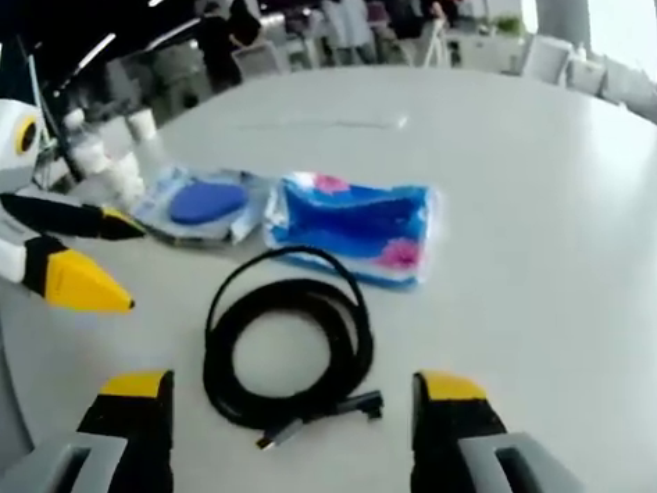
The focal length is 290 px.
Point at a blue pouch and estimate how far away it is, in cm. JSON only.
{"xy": [375, 229], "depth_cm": 22.5}
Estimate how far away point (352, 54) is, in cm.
229.4
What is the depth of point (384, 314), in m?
0.179
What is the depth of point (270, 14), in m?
2.733
